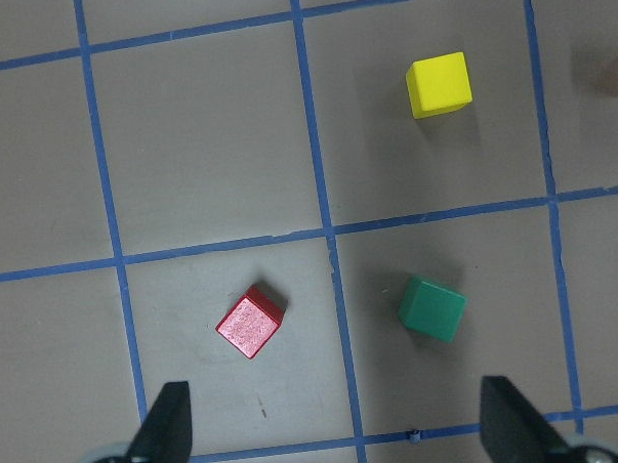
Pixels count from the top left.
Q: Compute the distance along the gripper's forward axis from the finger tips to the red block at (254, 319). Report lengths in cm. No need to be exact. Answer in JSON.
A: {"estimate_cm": 32}
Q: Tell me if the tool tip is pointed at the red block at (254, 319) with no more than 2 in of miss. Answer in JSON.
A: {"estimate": false}
